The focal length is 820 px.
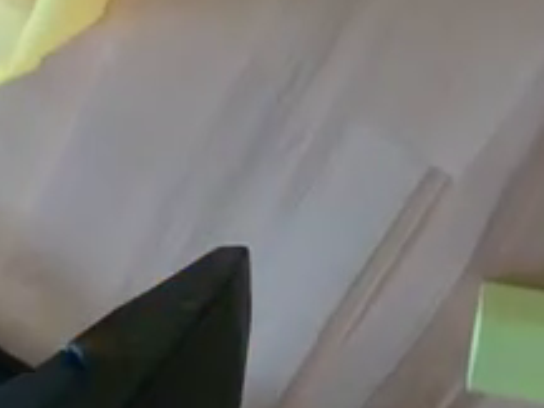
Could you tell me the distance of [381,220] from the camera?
0.30 m

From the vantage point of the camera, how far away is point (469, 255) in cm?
29.7

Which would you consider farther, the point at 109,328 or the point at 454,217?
the point at 454,217

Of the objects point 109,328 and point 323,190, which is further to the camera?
point 323,190

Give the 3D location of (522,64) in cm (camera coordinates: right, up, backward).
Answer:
(8.6, 4.8, -27.0)

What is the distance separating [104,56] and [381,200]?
11.6 cm

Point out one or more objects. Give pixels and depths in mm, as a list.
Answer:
- light green cube (515,341): 277 mm

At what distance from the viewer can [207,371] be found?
0.276ft

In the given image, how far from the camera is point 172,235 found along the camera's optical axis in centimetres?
32.7

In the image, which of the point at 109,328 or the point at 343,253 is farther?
the point at 343,253

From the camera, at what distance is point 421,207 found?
0.30 meters

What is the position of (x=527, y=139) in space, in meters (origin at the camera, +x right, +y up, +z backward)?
(0.090, 0.022, -0.278)

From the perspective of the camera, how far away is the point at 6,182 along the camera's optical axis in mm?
339

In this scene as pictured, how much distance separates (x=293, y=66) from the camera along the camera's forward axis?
29.2 cm

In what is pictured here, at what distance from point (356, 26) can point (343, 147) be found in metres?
0.04

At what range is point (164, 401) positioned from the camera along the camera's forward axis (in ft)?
0.24

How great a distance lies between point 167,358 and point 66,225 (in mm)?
273

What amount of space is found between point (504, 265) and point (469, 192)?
0.03 metres
